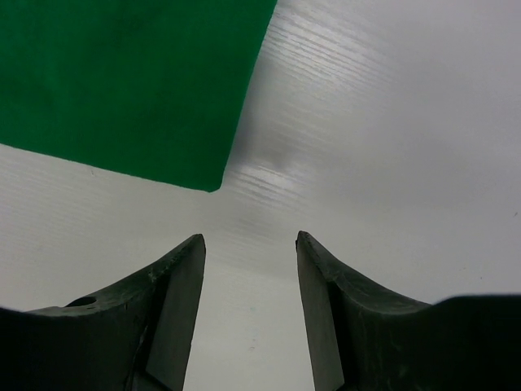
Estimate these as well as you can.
To bring the tool in line with the green cloth near (131,87), nudge it left.
Along the tool axis, the green cloth near (131,87) sits beyond the tool tip by 48 mm.
